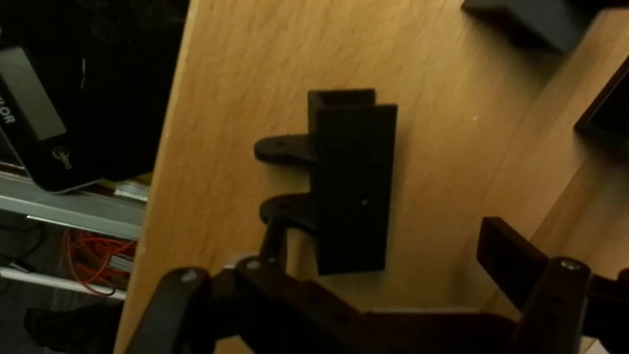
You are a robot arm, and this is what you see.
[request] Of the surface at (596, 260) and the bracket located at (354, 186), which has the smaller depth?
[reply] The bracket located at (354, 186)
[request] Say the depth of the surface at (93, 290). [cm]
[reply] 128.6 cm
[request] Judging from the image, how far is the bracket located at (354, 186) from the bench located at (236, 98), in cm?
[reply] 6.7 cm
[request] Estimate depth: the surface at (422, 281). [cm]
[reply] 22.1 cm
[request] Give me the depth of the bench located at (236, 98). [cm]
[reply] 16.3 cm
